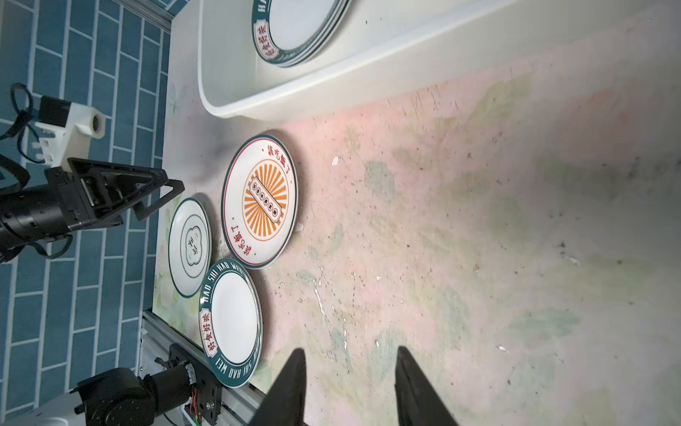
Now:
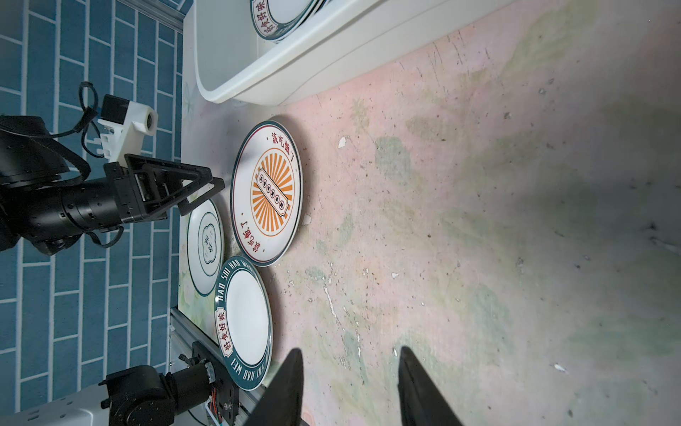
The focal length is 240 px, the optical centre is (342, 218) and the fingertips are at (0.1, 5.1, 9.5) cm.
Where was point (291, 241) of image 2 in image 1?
[285, 246]
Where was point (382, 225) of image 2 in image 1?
[369, 235]
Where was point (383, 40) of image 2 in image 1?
[376, 87]
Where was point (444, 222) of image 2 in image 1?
[420, 235]
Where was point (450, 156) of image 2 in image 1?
[426, 182]
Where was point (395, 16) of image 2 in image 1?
[389, 75]
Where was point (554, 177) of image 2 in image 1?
[501, 205]
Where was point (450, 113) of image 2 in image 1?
[427, 148]
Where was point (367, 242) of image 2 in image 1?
[355, 249]
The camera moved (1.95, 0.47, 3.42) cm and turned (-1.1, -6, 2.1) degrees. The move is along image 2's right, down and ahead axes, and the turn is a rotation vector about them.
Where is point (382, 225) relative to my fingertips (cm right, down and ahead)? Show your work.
In image 1: (369, 235)
Lens distortion: small
Corrected for the turn = (369, 235) rotated by (1.1, 6, -2.1) degrees = (395, 229)
Shift in x = 395 - 382 = 13 px
Pixels from centre = 395 - 342 = 53 px
Depth = (focal length * move right - pixels from centre * move ahead) / shift = (240 * 1.95 - 53 * 3.42) / 13 = (468 - 181.26) / 13 = 286.74 / 13 = 22.1 cm
Right of the camera: about 3.8 cm
Down from the camera: about 0.5 cm
Offset = (right, down, depth) - fingertips = (3.8, 0.5, 22.1) - (0.1, 5.1, 9.5) = (3.7, -4.6, 12.6) cm
Between the fingers? no
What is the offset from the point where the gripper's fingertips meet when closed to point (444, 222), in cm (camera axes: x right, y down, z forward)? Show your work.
In image 1: (420, 235)
Lens distortion: small
Corrected for the turn = (420, 235) rotated by (1.1, 6, -2.1) degrees = (449, 228)
Shift in y = 228 - 222 = 6 px, too small to triangulate
Estimated depth: about 18.3 cm
Right of the camera = (x - centre x) * depth / focal length = (444 - 342) * 18.3 / 240 = 7.8 cm
Down from the camera = (y - centre y) * depth / focal length = (222 - 218) * 18.3 / 240 = 0.3 cm
Offset = (right, down, depth) - fingertips = (7.8, 0.3, 18.3) - (0.1, 5.1, 9.5) = (7.7, -4.8, 8.8) cm
Between the fingers? no
